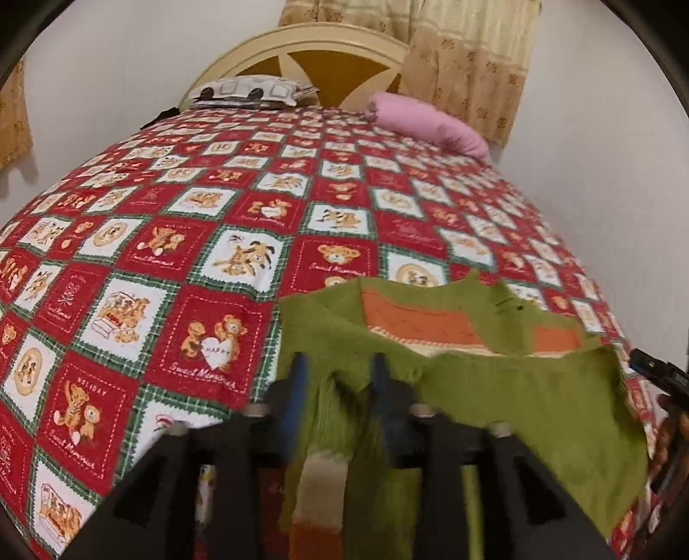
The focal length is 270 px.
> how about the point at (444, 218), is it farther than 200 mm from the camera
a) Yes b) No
a
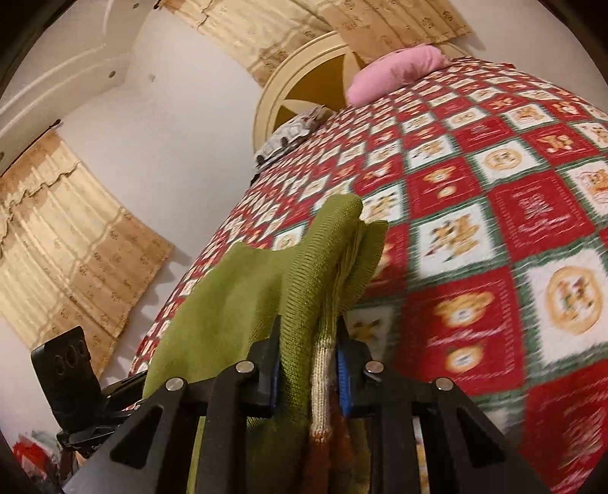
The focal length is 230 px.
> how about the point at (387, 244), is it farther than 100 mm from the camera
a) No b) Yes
b
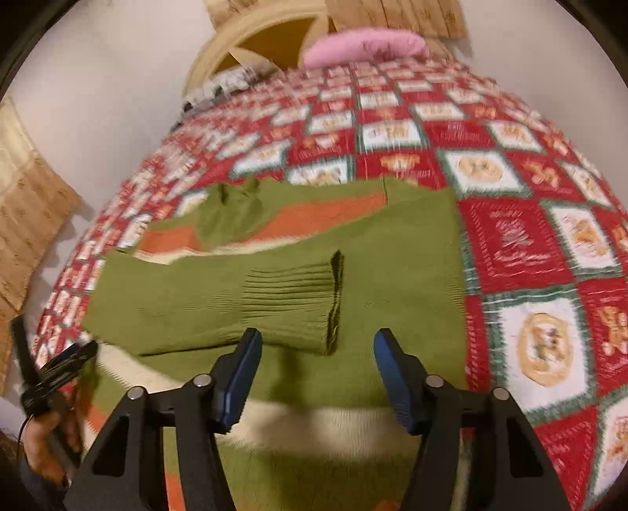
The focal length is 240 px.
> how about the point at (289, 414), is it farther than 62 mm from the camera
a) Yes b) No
a
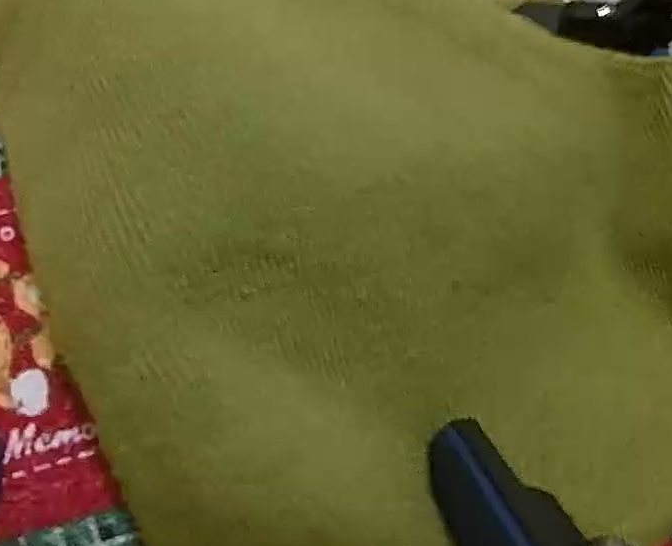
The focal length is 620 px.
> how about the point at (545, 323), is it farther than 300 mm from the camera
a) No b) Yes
a
